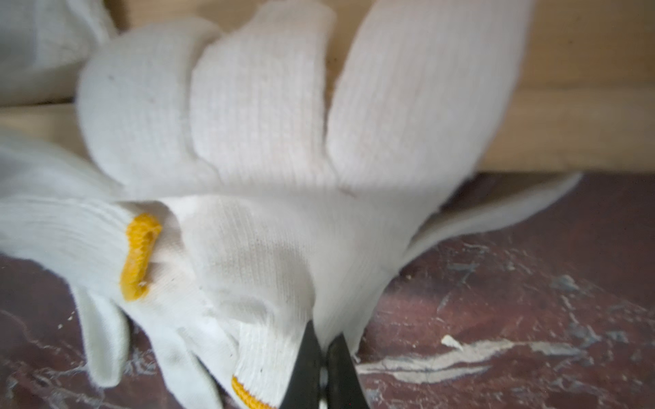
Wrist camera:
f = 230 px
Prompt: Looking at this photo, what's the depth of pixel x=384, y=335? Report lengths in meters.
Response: Maybe 0.123 m.

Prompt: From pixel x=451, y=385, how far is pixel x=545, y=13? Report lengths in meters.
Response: Straight line: 0.156 m.

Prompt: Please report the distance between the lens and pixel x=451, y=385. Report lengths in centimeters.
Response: Looks like 12.2 cm.

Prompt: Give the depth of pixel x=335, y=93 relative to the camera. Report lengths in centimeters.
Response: About 4.9 cm.

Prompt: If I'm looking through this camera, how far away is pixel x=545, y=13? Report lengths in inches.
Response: It's about 3.0 in away.

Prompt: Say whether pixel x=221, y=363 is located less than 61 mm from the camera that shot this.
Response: No

